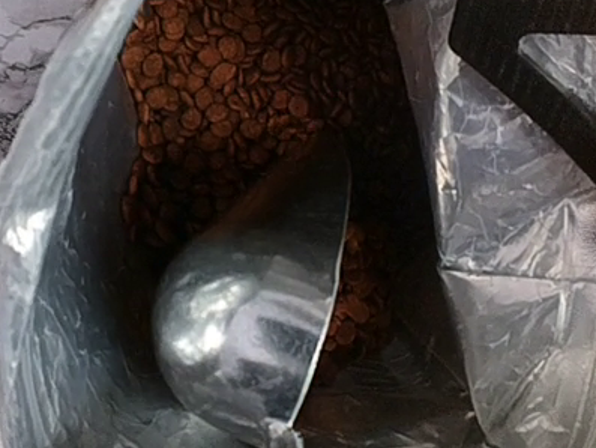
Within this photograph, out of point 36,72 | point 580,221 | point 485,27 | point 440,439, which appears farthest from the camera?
point 36,72

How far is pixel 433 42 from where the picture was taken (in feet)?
0.38

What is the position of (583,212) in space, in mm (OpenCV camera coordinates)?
(74, -3, 117)

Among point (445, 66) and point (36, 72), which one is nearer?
point (445, 66)

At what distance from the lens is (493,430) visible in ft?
0.46

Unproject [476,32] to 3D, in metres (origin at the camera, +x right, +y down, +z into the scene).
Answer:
(0.039, -0.041, 0.100)

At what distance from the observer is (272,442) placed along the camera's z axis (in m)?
0.09

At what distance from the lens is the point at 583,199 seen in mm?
116

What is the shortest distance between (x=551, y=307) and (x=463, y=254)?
0.03 m

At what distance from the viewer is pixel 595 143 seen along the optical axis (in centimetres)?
9.7

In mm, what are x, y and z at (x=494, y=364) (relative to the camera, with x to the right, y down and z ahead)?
(58, 41, 138)

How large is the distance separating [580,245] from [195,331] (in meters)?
0.10

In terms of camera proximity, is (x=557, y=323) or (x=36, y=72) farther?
(x=36, y=72)

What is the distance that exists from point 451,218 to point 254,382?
6.7 cm

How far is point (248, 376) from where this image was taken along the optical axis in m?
0.11

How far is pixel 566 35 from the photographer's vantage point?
0.09 m

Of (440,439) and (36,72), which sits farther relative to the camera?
(36,72)

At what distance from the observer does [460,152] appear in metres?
0.12

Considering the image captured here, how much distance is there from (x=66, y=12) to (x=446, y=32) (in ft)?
0.55

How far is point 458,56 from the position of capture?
10.7cm

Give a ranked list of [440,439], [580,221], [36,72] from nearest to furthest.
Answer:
[580,221] → [440,439] → [36,72]

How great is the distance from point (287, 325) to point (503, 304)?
0.07 m

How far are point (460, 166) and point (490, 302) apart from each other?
4.0 cm
